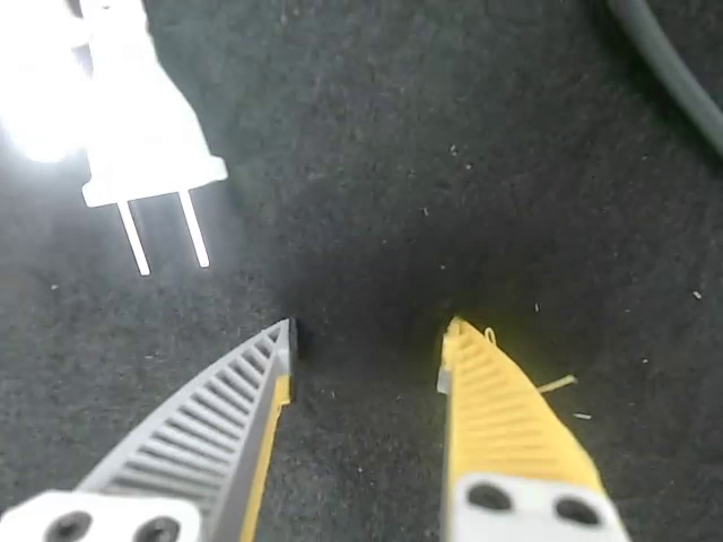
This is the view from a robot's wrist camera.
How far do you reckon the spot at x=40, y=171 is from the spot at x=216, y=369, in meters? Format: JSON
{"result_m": 0.056}
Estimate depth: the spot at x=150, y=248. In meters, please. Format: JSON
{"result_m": 0.115}
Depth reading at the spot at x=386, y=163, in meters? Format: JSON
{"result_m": 0.110}
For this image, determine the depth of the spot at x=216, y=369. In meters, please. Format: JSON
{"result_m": 0.105}
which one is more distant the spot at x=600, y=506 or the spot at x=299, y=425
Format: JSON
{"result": "spot at x=299, y=425"}
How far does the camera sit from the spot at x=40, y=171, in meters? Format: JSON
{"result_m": 0.108}
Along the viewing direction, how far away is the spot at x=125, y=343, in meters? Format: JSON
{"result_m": 0.124}
